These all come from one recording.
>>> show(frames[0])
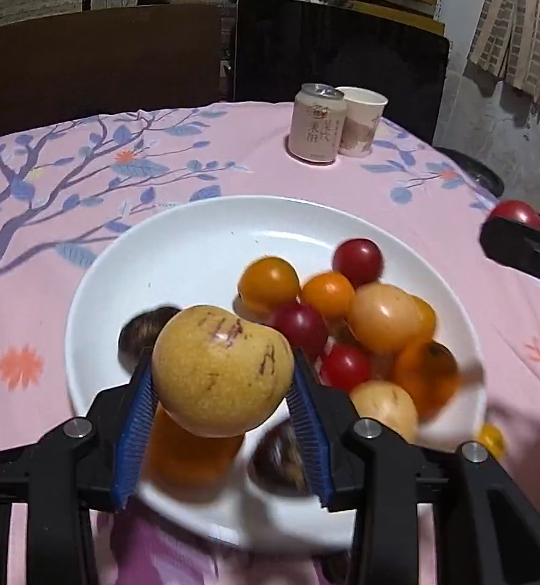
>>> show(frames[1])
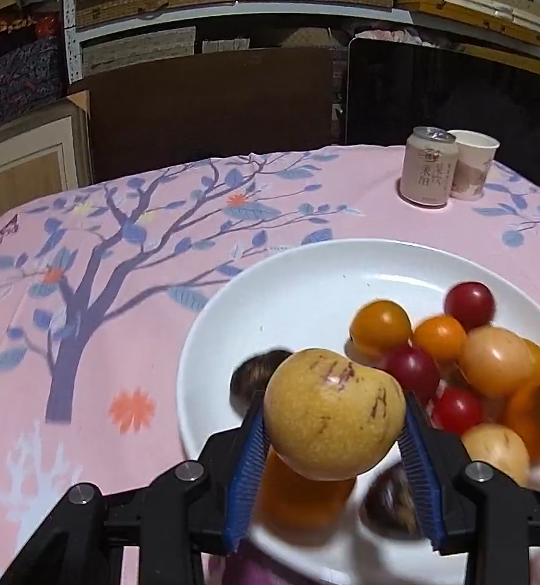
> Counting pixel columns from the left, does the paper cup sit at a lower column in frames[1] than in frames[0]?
no
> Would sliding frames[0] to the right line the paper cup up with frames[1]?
yes
